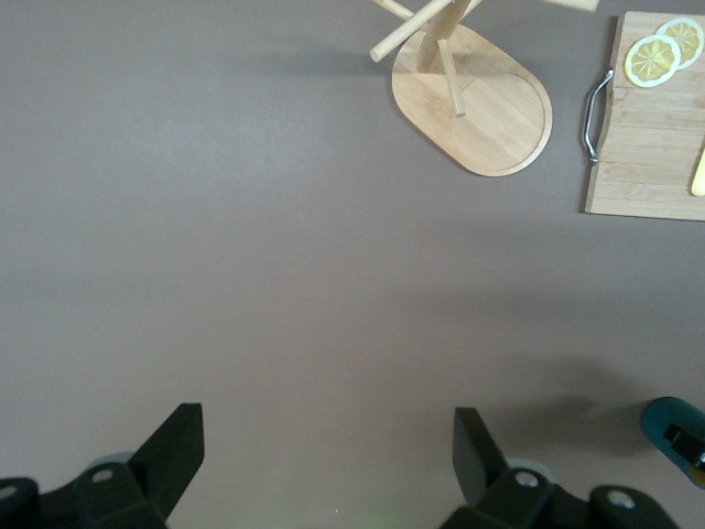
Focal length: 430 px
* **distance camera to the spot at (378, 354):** 24.3 in
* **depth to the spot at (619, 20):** 20.2 in
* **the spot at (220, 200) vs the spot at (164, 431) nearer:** The spot at (164, 431)
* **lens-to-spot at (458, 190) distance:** 22.3 in
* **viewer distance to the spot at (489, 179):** 22.1 in
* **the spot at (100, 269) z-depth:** 23.8 in
